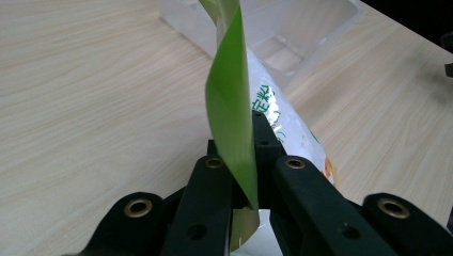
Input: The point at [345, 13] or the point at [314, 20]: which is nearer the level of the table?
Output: point at [314, 20]
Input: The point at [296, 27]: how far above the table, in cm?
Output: 3.1
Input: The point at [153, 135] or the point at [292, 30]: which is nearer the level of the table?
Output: point at [153, 135]
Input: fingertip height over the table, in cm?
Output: 10.7
